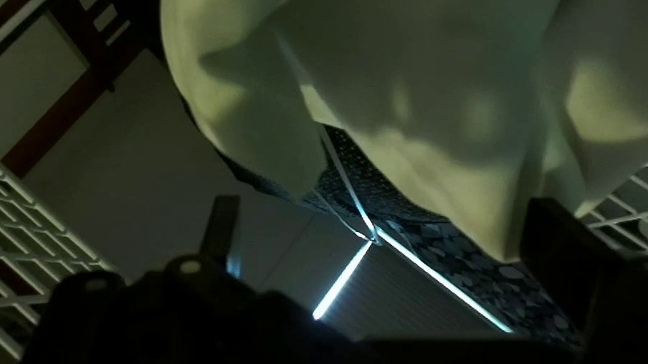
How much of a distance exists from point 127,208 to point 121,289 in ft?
5.157

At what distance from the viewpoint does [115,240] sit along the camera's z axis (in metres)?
1.557

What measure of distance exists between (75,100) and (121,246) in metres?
0.457

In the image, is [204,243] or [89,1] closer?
[204,243]

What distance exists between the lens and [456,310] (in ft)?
4.656

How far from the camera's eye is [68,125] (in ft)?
4.995

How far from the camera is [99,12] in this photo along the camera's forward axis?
4.183 feet

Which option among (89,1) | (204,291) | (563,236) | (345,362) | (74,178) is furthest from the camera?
(74,178)

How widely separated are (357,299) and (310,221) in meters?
0.262

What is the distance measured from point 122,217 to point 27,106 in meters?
0.421

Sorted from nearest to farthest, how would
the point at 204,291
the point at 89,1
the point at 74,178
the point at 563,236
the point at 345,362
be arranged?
the point at 345,362 → the point at 204,291 → the point at 563,236 → the point at 89,1 → the point at 74,178

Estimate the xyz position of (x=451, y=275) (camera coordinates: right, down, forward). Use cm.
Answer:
(28.3, 20.8, 121.9)

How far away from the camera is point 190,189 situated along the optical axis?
1.603 meters

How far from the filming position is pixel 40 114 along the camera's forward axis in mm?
1463

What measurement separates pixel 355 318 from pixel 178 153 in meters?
0.730

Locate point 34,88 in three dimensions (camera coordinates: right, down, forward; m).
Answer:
(-0.787, -0.253, 1.357)

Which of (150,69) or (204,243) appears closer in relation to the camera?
(204,243)

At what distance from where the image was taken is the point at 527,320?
1.143 metres

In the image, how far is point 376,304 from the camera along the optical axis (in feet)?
4.669

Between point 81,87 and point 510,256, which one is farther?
point 81,87

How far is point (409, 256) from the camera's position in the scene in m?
1.321

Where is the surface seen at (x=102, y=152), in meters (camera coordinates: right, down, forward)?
(-0.695, -0.093, 1.597)

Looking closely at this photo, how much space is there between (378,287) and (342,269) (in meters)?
0.119
